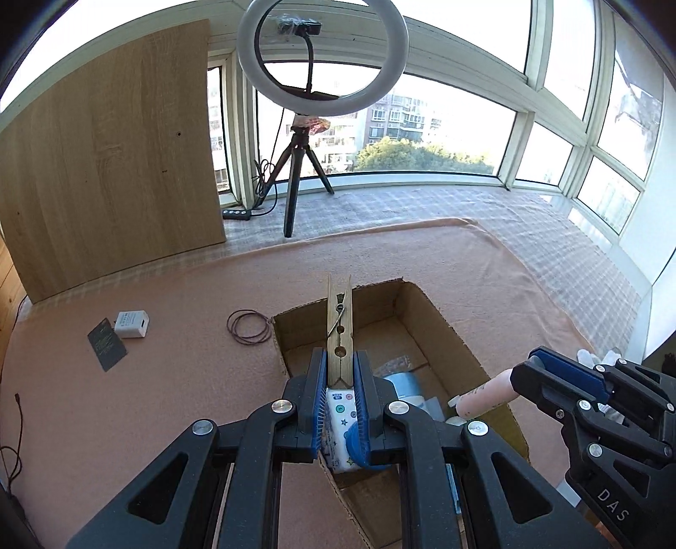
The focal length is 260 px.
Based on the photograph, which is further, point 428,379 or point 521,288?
point 521,288

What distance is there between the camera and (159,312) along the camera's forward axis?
313mm

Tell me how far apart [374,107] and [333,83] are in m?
0.138

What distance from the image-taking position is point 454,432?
0.227 ft

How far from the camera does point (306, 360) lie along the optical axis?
0.928 feet

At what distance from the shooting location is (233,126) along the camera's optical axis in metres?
0.390

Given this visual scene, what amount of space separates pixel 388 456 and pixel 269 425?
0.038 meters

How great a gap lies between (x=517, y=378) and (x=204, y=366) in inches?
12.02

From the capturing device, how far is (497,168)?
30.86 inches

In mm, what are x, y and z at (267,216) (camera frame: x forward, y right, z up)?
(495, -144, 142)

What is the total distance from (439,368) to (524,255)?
1.343 feet

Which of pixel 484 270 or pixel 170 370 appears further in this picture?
pixel 484 270

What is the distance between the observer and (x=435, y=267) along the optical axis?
1.373ft

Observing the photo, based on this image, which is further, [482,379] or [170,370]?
[170,370]

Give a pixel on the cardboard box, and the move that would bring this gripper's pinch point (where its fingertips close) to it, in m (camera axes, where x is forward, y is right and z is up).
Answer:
(443, 327), offset (0.133, 0.113, -0.009)

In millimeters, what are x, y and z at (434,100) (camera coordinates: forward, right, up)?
(535, 259, 508)

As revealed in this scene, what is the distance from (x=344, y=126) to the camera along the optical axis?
535 mm

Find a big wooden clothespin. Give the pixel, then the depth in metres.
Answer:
(339, 325), 0.126 metres

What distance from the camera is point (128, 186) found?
29.8 centimetres
